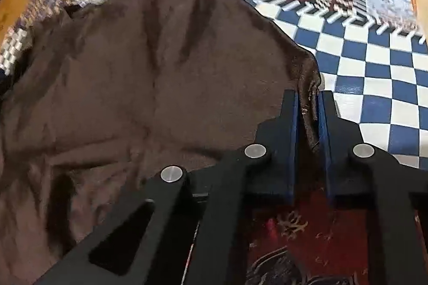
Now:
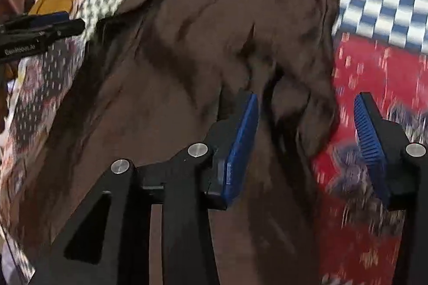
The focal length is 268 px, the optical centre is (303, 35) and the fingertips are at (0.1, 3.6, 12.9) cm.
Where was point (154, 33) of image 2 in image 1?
[11, 118]
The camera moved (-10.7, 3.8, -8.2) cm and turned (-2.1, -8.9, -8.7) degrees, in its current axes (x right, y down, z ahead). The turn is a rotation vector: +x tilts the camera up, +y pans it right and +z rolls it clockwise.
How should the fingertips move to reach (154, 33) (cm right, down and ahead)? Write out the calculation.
Match in image 1: (11, 118)
Lens distortion: too large to triangulate
Depth by eye ≈ 23.9 cm
Right of the camera ≈ -14.9 cm
Down from the camera ≈ -0.2 cm
From the fingertips = (right, down, depth) - fingertips = (-14.9, -0.2, 23.9) - (0.1, 3.6, 12.9) = (-15.0, -3.8, 11.0) cm
Is that point where the fingertips would close? no
